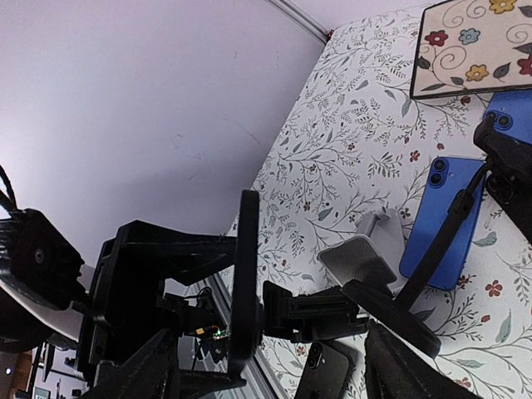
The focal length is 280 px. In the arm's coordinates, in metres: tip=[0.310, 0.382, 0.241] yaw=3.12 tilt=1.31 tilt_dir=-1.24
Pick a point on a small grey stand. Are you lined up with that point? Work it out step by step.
Small grey stand: at (357, 258)
Where the gripper would land, going straight down: (462, 344)
Error right in the picture ≈ -0.056 m
Error up in the picture ≈ 0.106 m
Picture right, in the arm's axes = (cos(yaw), sin(yaw)) = (cos(3.12), sin(3.12)) = (-1.000, 0.022)
Picture up, in the arm's axes = (-sin(yaw), cos(yaw)) = (-0.022, -1.000)
Move = error right * picture right + error up * picture up = -0.056 * (-1.000, 0.022) + 0.106 * (-0.022, -1.000) = (0.054, -0.107) m
Goal = tip + move = (0.310, 0.382) + (0.054, -0.107) = (0.364, 0.275) m
Distance to move = sqrt(0.054^2 + (-0.107)^2) = 0.120 m
Lined up (within 0.02 m)? 0.120 >= 0.02, so no
